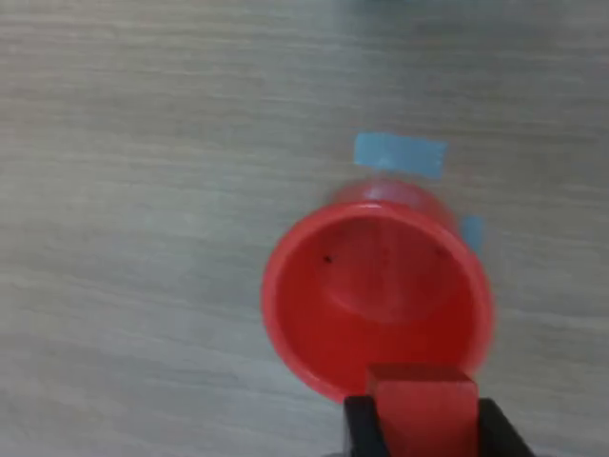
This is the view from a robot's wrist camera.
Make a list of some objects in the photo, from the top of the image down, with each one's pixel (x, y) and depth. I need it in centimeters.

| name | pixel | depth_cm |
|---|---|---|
| blue tape | [418, 156] | 28.9 |
| blue tape | [472, 228] | 29.4 |
| red cup | [383, 272] | 30.3 |

